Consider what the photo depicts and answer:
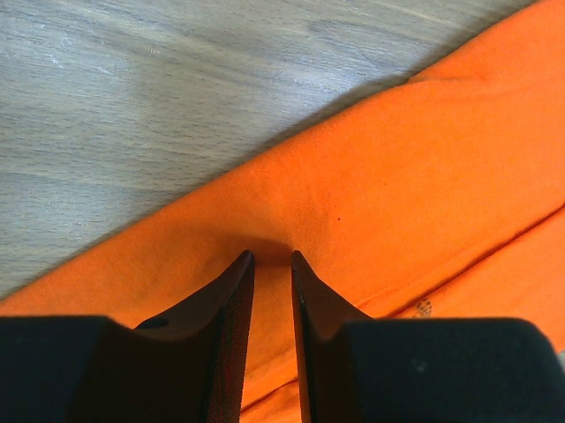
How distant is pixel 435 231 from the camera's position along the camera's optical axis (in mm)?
169

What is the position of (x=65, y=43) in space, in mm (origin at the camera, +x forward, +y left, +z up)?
(111, 71, 56)

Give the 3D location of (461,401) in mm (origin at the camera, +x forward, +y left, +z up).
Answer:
(28, -15, -15)

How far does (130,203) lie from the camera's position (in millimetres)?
133

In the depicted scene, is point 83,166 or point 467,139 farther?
point 467,139

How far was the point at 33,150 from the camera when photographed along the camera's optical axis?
11.8cm

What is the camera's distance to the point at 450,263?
17.9 cm

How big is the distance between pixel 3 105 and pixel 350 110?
0.12m

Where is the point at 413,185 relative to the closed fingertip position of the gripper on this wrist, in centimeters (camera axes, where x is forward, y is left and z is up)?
(0.7, -6.5, 3.2)

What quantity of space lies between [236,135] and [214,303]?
70 millimetres

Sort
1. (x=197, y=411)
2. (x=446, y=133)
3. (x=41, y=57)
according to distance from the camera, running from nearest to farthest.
(x=197, y=411) → (x=41, y=57) → (x=446, y=133)

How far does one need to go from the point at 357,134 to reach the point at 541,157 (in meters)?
0.10

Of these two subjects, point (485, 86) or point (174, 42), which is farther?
point (485, 86)

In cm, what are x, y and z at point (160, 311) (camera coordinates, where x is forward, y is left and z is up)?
(14.7, 5.3, -4.1)

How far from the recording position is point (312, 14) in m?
0.13

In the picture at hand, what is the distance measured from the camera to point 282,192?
0.462ft

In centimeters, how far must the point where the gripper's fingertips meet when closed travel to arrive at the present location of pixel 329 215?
3.2

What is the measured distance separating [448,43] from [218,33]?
0.310 ft

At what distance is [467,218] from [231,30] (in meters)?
0.14

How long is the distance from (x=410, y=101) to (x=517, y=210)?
0.298 feet

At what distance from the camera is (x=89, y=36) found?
0.11 metres

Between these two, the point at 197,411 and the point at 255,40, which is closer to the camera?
the point at 197,411

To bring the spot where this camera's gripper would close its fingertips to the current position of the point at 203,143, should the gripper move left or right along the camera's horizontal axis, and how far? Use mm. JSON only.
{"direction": "left", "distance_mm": 25}

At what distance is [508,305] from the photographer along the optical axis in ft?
0.67

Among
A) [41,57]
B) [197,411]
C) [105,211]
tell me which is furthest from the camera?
[105,211]

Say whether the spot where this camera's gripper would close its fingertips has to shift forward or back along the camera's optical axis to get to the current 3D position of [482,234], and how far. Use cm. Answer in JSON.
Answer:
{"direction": "forward", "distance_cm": 2.9}

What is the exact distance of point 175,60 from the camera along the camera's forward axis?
0.12 meters
